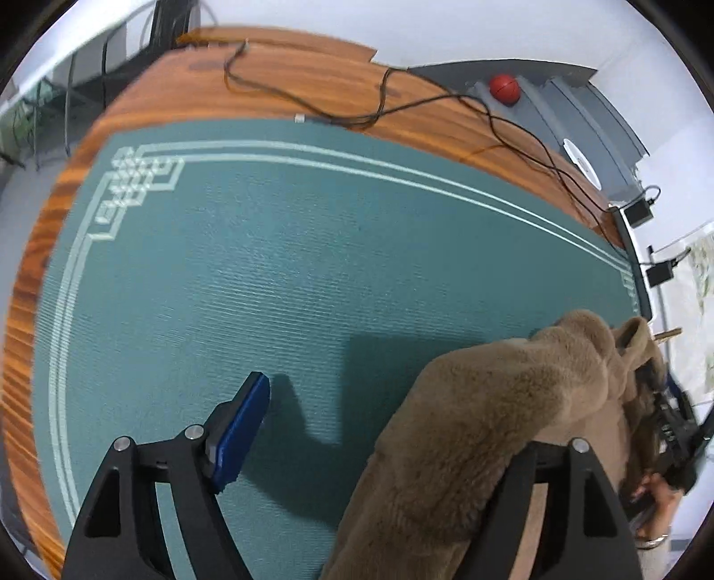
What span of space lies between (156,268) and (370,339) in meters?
0.13

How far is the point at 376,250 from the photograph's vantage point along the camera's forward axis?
0.535 feet

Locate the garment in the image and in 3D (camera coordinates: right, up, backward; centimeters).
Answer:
(482, 423), at (4.0, -3.7, -7.1)

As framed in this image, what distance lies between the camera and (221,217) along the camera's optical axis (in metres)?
0.14

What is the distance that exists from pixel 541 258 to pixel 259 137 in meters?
0.26

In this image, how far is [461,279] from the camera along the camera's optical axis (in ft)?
0.57

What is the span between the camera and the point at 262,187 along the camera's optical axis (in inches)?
6.18

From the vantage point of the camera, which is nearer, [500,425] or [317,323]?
[500,425]

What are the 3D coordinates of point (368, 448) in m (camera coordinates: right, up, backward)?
(0.009, -0.076, -0.129)

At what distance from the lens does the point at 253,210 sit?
151mm

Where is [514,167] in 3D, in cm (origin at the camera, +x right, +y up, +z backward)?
(18.9, 15.6, -24.9)

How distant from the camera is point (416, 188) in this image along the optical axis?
187mm

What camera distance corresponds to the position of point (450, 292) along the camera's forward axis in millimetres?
168

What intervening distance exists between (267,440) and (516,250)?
0.23m

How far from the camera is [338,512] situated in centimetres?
11.5

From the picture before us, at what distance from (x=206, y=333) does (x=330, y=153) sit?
14.7 cm

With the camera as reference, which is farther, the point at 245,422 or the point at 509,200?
the point at 509,200

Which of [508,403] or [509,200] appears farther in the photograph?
[509,200]
